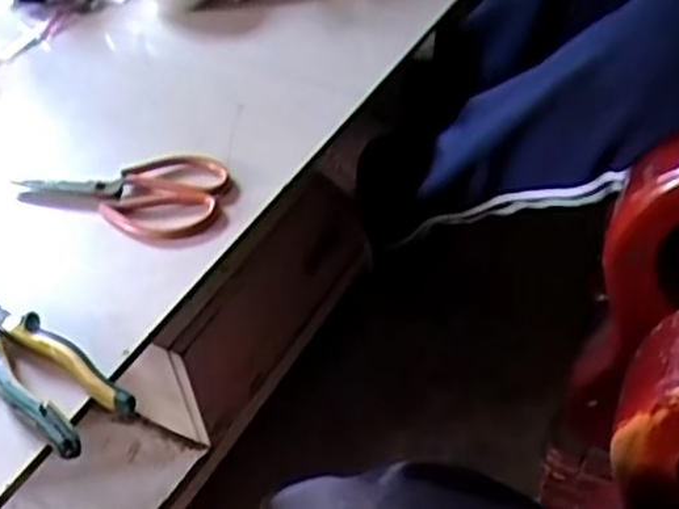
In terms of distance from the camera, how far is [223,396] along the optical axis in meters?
0.893

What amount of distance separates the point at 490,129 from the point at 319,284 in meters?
0.329

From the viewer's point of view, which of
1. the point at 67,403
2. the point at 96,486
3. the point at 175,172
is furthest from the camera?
the point at 96,486

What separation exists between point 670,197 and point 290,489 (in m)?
0.348

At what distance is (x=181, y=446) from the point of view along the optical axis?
919mm

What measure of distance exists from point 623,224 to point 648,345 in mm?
113

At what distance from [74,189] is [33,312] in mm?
154

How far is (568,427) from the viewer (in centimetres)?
77.8

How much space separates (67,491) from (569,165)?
2.165 feet

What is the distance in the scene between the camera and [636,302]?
0.623 metres

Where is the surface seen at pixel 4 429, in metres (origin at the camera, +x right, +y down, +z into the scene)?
(-0.229, 0.120, 0.530)

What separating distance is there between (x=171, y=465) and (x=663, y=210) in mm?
624

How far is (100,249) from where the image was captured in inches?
26.03

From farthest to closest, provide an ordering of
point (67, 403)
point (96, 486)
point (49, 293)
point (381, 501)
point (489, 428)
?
point (489, 428), point (96, 486), point (49, 293), point (67, 403), point (381, 501)

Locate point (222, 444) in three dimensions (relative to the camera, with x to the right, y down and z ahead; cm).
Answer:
(-13.6, 22.2, 89.4)

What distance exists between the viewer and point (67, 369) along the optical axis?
22.05 inches

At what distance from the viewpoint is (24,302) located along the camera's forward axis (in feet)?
1.993

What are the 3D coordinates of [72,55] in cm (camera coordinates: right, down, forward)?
(-35.0, -26.2, 101.6)

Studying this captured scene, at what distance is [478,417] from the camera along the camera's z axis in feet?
3.308

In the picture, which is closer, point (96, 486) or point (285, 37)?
point (96, 486)

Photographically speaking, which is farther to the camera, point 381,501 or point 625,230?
point 625,230

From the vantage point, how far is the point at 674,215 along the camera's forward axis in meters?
0.544

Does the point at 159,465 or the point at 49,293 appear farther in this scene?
the point at 159,465
